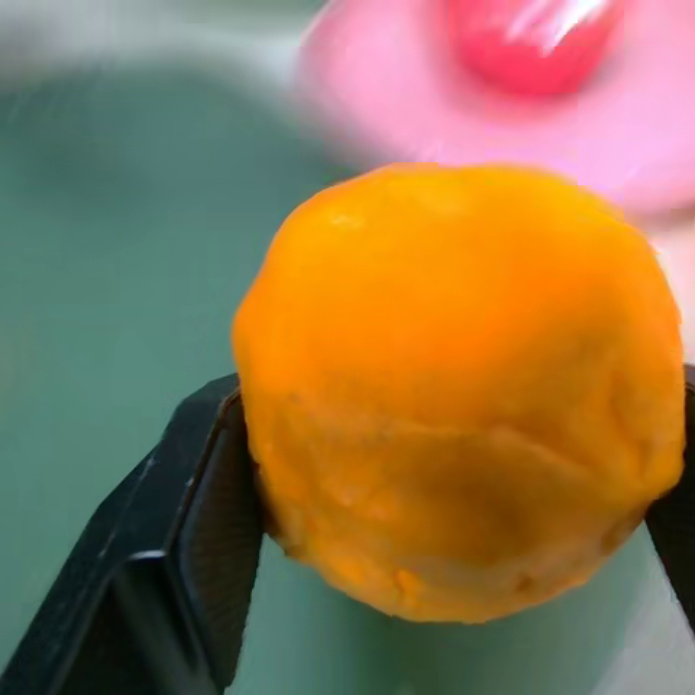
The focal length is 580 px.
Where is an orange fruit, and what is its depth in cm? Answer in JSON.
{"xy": [458, 343], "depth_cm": 6.0}
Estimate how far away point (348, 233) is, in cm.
6.6
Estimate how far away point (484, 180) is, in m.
0.07
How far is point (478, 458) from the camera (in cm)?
6.1
